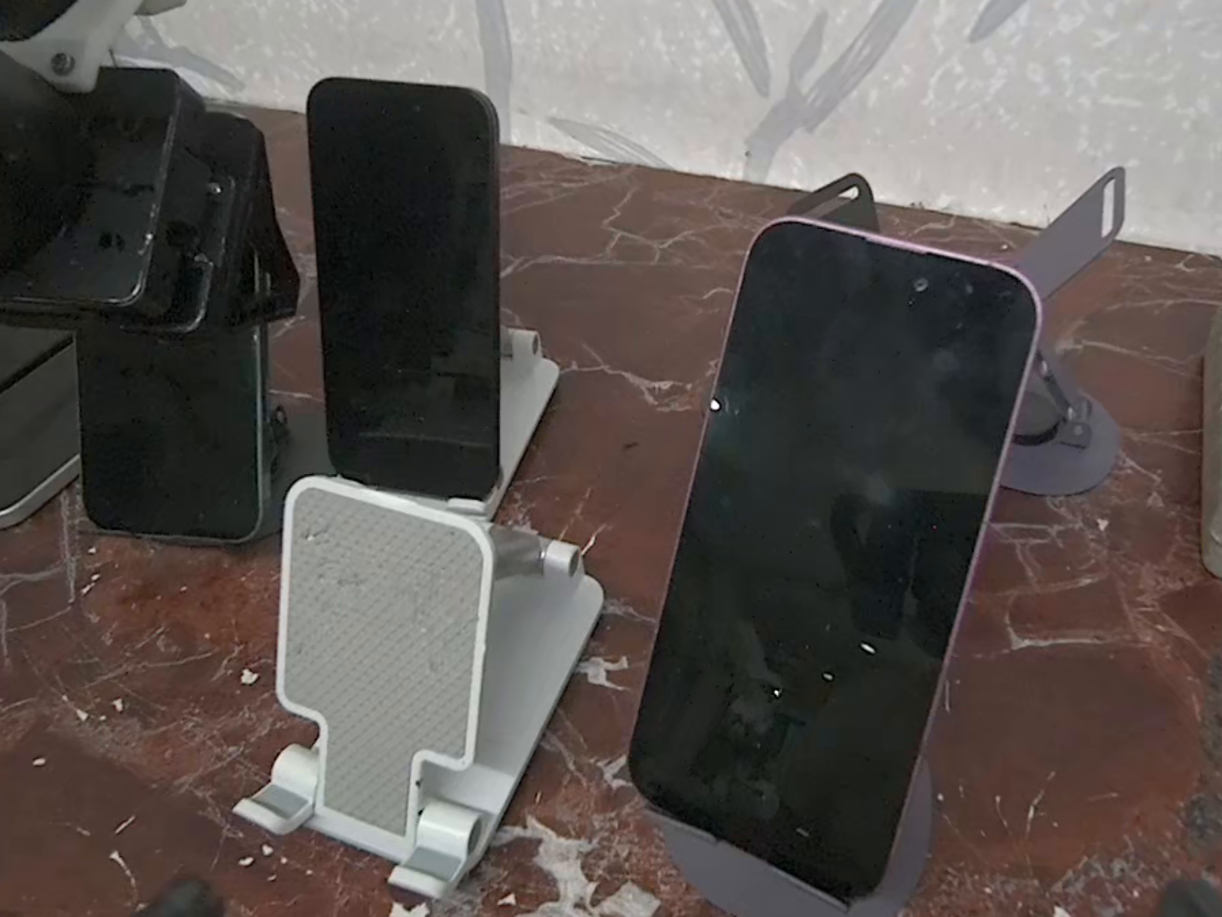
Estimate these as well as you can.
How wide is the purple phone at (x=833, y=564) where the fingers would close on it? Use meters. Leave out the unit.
0.069
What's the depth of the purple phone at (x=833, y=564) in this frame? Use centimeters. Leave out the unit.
21.9
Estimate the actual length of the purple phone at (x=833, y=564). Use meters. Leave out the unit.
0.143
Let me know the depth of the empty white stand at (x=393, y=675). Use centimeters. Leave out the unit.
25.3
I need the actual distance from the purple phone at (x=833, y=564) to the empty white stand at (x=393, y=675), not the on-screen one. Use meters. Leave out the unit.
0.125
